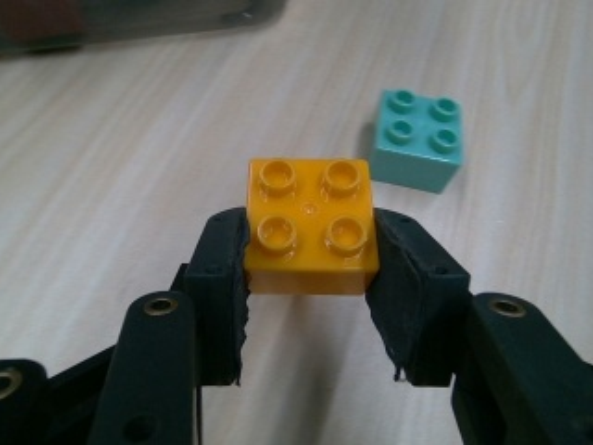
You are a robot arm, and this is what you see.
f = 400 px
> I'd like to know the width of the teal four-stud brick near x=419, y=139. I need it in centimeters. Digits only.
3.2
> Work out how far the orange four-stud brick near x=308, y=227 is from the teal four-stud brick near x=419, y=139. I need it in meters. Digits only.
0.076
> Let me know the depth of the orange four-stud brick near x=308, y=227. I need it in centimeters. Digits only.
9.6
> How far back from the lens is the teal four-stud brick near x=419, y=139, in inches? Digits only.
5.8
